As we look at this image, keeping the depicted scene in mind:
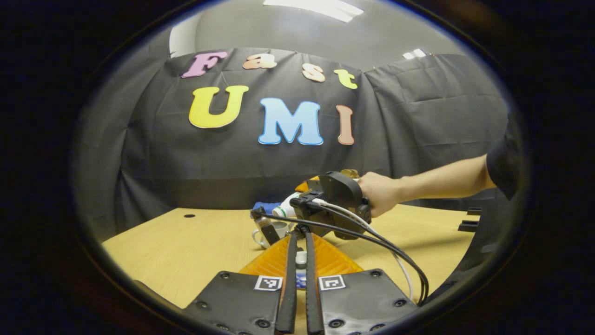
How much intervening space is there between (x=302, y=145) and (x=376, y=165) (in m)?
0.562

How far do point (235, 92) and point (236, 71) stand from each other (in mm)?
229

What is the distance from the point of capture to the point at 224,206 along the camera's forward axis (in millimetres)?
692

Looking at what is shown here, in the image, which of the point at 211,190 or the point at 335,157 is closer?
the point at 211,190

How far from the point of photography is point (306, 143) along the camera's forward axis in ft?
2.687

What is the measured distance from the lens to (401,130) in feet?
2.746

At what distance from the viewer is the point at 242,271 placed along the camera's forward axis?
7.2 cm

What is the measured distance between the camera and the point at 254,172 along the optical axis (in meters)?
0.725

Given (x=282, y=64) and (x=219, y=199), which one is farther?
(x=282, y=64)

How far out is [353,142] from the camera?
0.941 m

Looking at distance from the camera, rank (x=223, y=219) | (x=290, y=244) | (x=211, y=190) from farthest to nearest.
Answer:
(x=211, y=190), (x=223, y=219), (x=290, y=244)

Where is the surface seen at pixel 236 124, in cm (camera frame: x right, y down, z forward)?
(-32.3, -28.1, 69.9)

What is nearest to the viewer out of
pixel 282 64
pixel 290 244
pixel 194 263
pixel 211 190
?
pixel 290 244

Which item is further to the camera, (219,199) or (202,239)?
(219,199)

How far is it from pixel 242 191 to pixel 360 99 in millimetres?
1152

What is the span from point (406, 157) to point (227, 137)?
1.115 m

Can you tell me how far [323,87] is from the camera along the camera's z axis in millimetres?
896

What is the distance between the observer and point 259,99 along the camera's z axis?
74.3cm

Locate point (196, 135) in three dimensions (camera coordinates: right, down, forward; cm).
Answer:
(-52.9, -21.6, 62.3)

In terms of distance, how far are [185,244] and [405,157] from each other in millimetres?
1231

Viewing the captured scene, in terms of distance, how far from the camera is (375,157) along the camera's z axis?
95.7 centimetres

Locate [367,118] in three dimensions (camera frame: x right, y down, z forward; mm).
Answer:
(531, -468, 987)

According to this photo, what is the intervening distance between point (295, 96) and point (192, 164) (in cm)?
74.2
